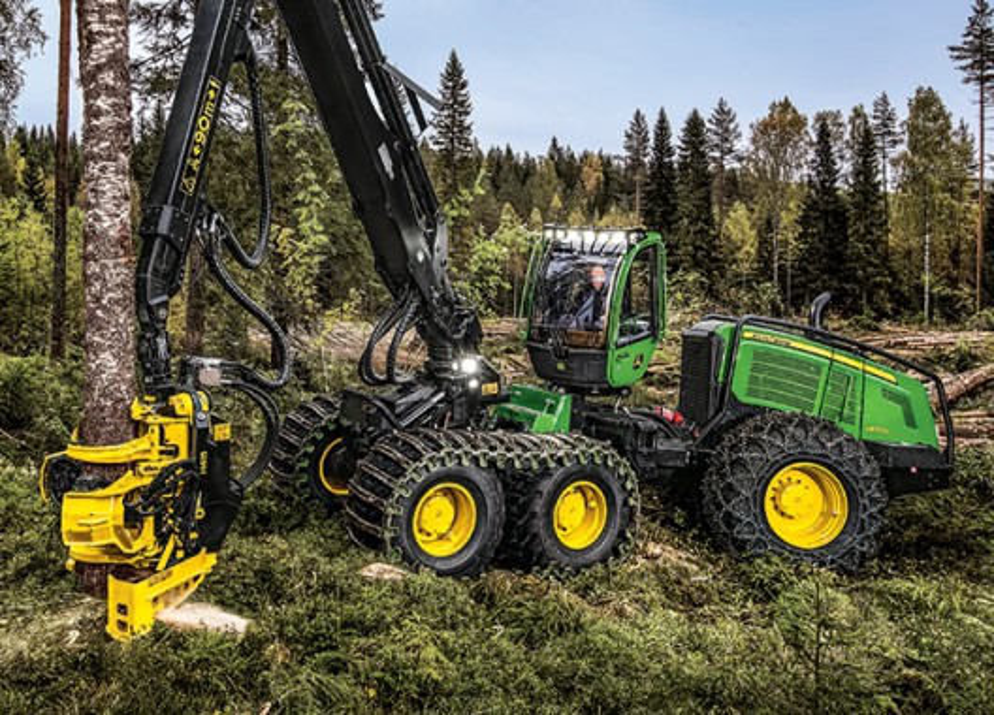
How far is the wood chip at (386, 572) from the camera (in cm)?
524.6
